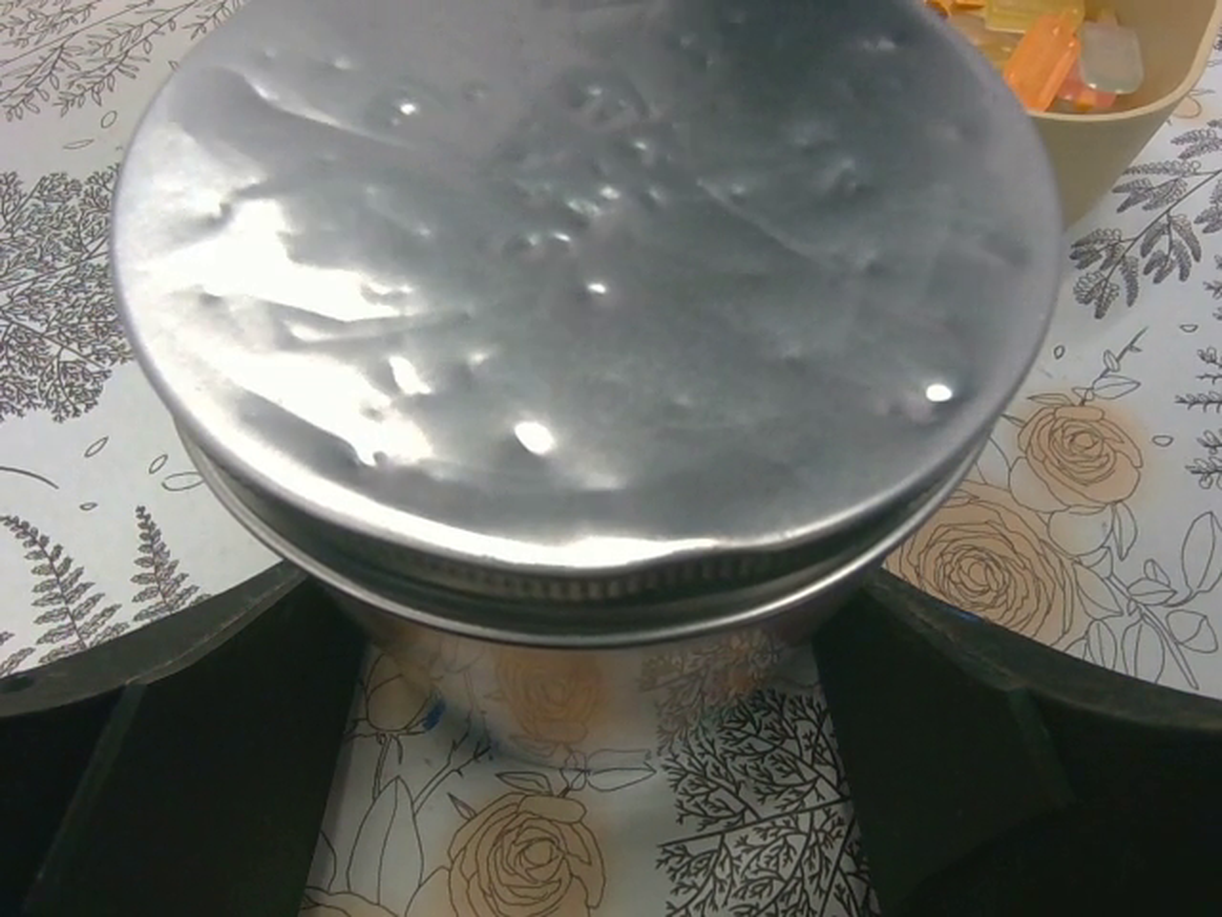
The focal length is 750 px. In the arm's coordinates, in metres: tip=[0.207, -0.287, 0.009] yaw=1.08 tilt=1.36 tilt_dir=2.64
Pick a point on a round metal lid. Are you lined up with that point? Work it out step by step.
Round metal lid: pixel (527, 285)
Spot straight below the gripper: (589, 556)
Error right in the image ≈ -0.008 m
Error up in the image ≈ -0.012 m, after correcting for the viewing angle (in raw pixels, the point is above the landing spot)
Image right, in the arm's axes = (cos(yaw), sin(yaw)) = (cos(1.08), sin(1.08)) = (0.471, 0.882)
Image up, in the arm's axes = (-sin(yaw), cos(yaw)) = (-0.882, 0.471)
Move = error right × image right + error up × image up = -0.008 × (0.471, 0.882) + (-0.012) × (-0.882, 0.471) = (0.007, -0.013) m
Goal = tip + move = (0.207, -0.287) + (0.007, -0.013) = (0.214, -0.300) m
Distance to move = √(0.007² + (-0.013)²) = 0.015 m
Lined up (within 0.02 m)? 0.015 < 0.02, so yes
